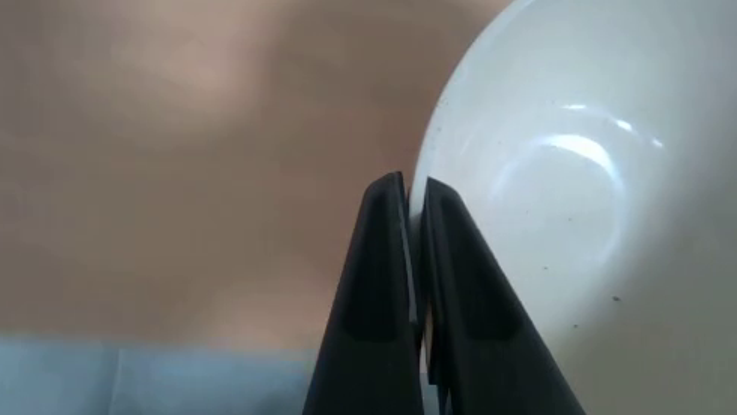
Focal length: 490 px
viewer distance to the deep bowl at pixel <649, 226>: 19 centimeters
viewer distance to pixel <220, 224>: 18 centimeters
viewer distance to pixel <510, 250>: 19 centimeters
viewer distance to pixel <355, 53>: 20 centimeters
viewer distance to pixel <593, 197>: 19 centimeters
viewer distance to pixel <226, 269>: 18 centimeters
